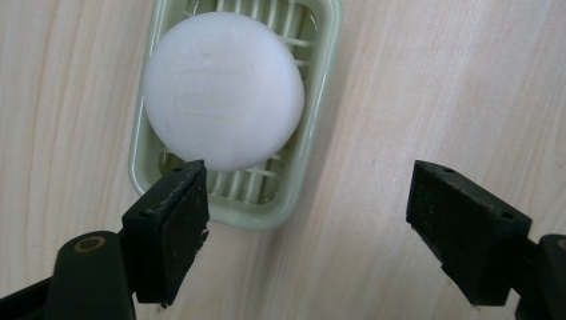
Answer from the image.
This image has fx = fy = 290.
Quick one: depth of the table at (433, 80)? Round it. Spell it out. sixteen centimetres
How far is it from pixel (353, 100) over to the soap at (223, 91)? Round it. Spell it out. eight centimetres
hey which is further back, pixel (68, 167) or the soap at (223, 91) pixel (68, 167)
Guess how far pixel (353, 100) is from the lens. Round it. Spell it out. sixteen centimetres
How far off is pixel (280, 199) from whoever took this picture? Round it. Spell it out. fourteen centimetres
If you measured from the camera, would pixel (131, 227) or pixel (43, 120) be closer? pixel (131, 227)
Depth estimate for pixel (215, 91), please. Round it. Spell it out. eleven centimetres
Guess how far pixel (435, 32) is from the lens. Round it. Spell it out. sixteen centimetres
